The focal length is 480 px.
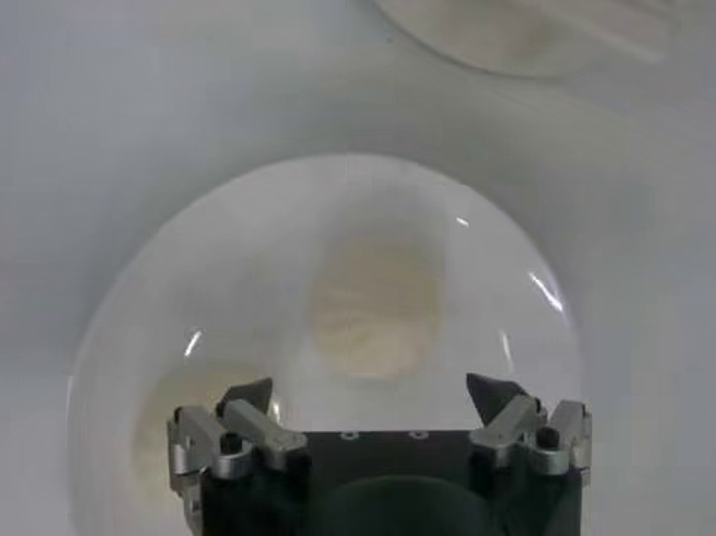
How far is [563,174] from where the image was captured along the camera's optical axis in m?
0.337

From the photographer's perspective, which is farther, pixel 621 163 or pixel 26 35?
pixel 621 163

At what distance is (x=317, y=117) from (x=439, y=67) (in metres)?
0.089

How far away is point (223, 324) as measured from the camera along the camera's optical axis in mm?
272

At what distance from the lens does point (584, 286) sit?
341 millimetres

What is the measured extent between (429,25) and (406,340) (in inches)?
7.82

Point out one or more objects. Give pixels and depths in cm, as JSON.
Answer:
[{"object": "bun", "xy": [376, 308], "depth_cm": 29.5}]

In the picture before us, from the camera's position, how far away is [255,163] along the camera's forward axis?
282mm

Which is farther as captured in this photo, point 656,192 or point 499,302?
point 656,192

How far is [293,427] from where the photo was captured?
0.936 ft

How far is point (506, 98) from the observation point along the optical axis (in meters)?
0.325

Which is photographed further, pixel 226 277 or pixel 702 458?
pixel 702 458

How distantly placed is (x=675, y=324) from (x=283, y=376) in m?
0.295

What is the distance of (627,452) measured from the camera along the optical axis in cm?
35.2

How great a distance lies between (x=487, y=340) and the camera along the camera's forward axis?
31.2cm

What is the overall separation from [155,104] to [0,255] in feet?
0.377

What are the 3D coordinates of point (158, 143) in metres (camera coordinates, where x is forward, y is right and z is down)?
(0.268, -0.112, -0.070)

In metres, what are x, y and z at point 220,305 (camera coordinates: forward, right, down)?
(0.270, -0.077, 0.021)
